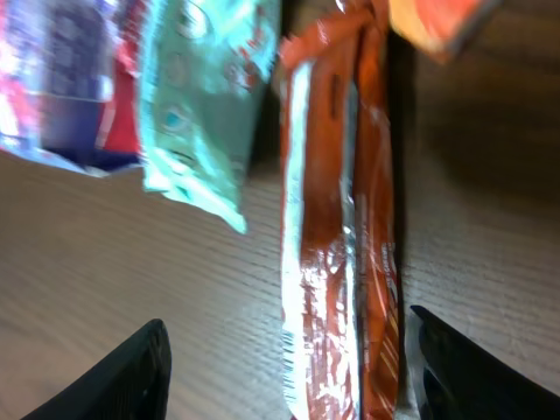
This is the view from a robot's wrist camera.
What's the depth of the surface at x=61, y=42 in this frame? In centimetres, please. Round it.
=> about 13 cm
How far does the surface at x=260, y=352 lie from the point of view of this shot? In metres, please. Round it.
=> about 0.18 m
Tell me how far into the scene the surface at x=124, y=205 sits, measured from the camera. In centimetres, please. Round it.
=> about 20 cm
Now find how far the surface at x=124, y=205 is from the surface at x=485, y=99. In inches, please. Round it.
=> about 7 in
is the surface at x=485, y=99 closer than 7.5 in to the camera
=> yes
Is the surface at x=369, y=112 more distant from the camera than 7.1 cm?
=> yes
